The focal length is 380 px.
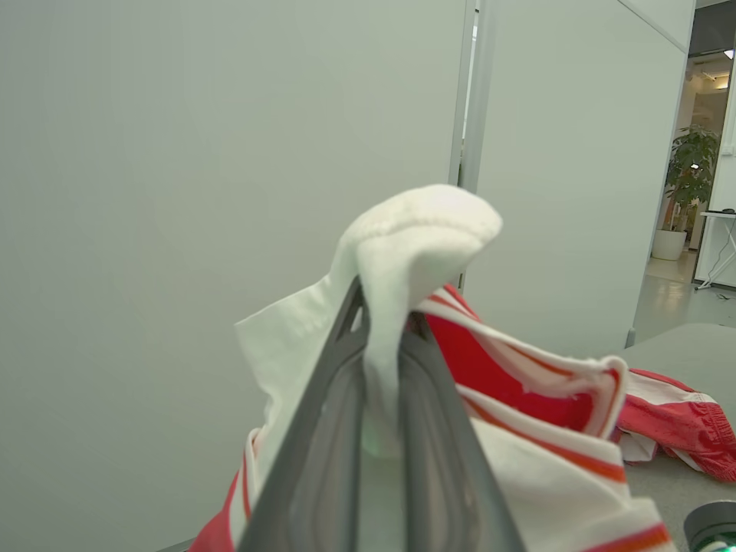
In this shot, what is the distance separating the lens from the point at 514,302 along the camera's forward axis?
0.977 meters

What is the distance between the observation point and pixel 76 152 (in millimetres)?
427

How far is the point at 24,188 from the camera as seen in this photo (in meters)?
0.409

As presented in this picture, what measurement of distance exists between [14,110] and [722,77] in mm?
5088

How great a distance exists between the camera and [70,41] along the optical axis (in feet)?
1.296

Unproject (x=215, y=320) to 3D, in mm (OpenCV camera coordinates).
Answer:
(-229, 67, 567)

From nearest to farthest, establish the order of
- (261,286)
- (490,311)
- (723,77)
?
(261,286)
(490,311)
(723,77)

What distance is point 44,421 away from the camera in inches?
18.72

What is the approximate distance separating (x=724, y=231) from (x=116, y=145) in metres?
4.500

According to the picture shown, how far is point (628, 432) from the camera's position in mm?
465

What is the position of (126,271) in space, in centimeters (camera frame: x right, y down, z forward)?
(-31.6, -0.6, 48.8)

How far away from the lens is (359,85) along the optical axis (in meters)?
0.603

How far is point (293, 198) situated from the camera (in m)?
0.589

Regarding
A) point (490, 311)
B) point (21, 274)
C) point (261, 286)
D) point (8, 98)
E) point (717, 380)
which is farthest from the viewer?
point (490, 311)

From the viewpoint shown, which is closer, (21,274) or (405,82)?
(21,274)

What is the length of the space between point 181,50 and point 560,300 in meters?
1.087

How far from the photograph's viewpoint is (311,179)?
599 millimetres

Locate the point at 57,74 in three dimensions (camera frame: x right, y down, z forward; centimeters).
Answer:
(-34.7, -22.5, 39.8)

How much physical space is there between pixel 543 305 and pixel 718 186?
3531mm

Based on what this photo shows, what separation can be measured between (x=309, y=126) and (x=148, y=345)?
399mm

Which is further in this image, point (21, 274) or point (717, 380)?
point (717, 380)

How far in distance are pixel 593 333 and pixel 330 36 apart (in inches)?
47.85

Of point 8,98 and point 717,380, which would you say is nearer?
point 8,98
